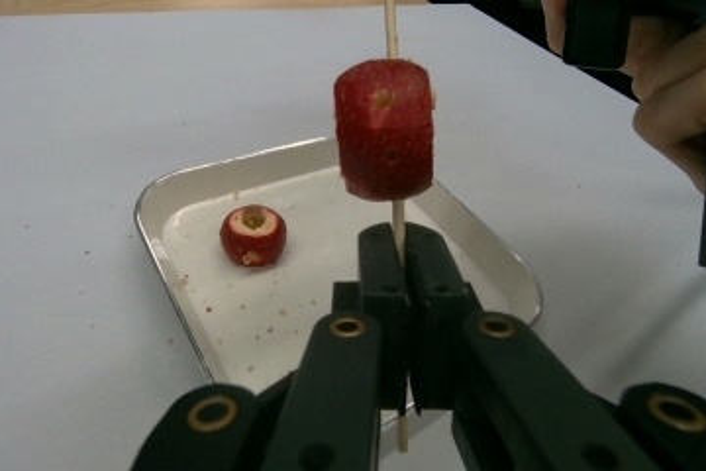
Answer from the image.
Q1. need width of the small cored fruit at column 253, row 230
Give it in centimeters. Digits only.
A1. 2.8

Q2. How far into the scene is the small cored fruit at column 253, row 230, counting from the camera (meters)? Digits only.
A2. 0.186

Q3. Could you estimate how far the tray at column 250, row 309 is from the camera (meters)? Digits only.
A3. 0.179

